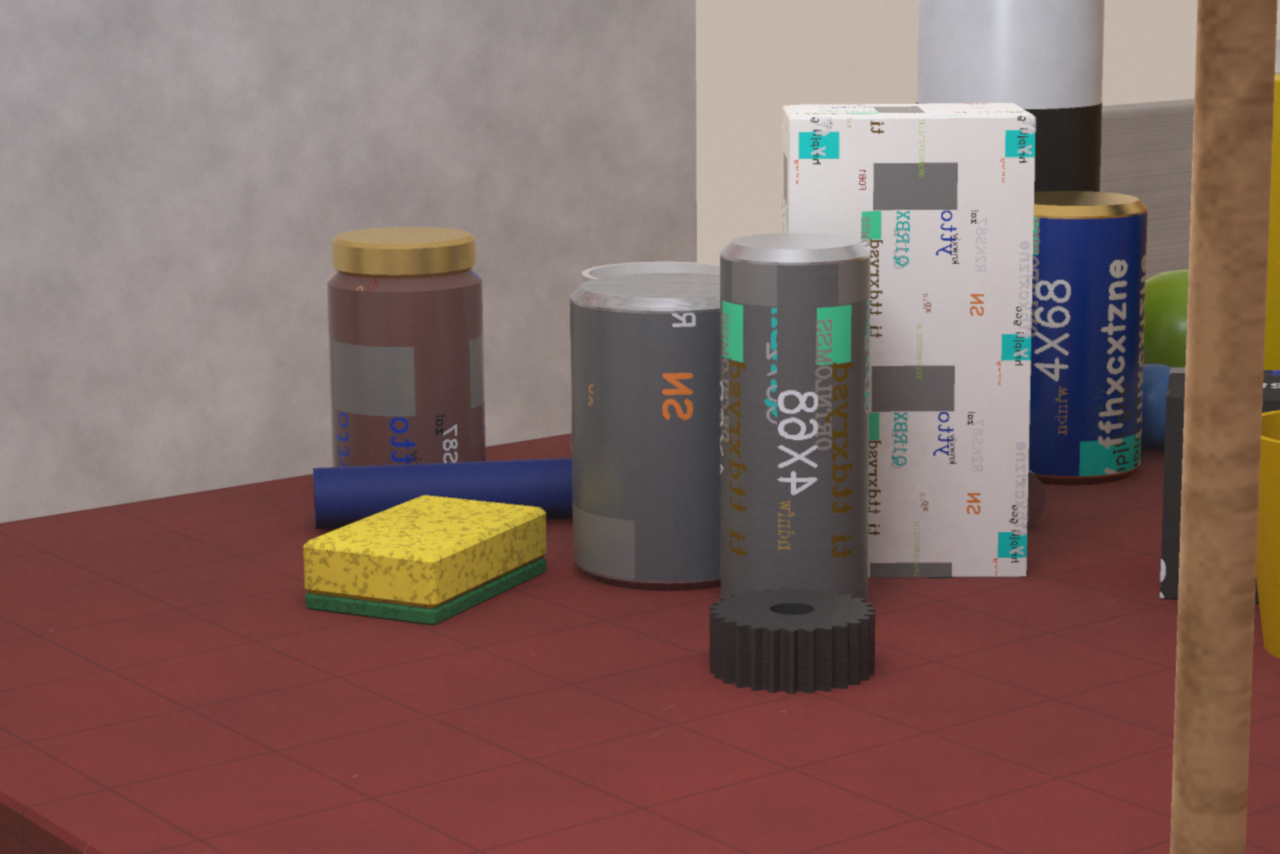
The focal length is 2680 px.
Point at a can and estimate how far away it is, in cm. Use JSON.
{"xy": [647, 430], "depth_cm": 98.4}
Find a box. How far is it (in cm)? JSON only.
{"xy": [933, 317], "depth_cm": 99.4}
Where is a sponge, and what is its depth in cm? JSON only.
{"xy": [425, 559], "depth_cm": 95.0}
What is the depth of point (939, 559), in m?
1.012
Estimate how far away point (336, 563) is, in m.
0.967
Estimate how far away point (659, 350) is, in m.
0.977
